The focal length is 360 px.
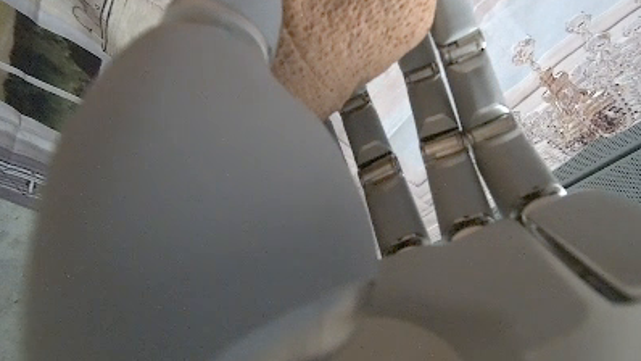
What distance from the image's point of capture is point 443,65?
118 mm

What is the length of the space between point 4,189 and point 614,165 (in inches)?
59.03

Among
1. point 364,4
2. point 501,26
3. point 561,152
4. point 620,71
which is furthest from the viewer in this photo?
point 561,152

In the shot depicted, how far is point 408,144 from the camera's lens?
41.3 centimetres

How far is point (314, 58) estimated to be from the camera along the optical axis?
11.3 centimetres

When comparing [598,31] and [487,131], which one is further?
[598,31]

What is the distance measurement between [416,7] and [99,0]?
40.4 centimetres

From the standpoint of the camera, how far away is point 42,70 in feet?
1.62

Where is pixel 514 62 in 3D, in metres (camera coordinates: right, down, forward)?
(0.196, -0.110, 0.336)

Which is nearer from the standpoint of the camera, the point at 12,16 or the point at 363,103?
the point at 363,103

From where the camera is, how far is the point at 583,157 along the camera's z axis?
3.737 ft

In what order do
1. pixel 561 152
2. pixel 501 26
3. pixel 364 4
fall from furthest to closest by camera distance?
1. pixel 561 152
2. pixel 501 26
3. pixel 364 4

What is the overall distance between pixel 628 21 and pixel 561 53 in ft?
0.20

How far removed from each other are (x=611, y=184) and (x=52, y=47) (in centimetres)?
136.9

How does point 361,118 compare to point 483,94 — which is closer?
point 483,94

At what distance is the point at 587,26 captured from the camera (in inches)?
12.12

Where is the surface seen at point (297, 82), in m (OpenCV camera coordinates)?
(-0.007, -0.030, 0.118)

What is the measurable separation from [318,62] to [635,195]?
1.26m

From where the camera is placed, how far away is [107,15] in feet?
1.32

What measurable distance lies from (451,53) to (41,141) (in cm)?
66.2

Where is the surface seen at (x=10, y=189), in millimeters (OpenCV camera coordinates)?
(-492, 10, 643)

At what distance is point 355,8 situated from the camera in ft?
0.34

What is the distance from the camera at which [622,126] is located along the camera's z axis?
0.40 m
